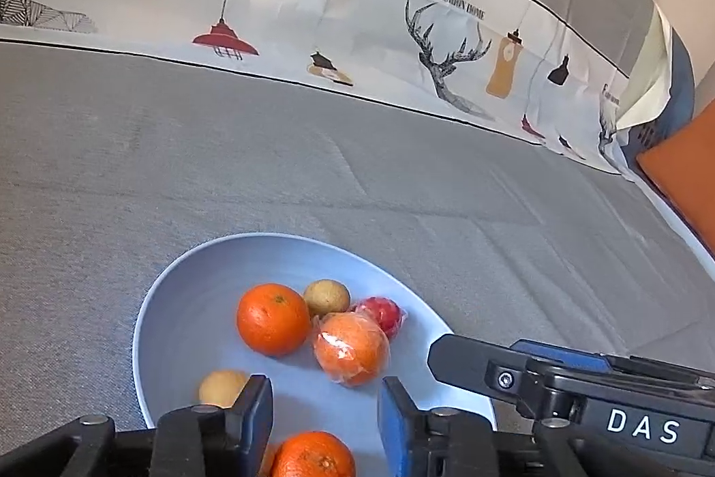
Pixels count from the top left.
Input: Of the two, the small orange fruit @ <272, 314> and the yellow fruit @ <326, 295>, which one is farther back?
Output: the yellow fruit
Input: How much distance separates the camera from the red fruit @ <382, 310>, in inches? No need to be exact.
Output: ~11 inches
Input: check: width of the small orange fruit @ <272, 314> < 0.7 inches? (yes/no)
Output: no
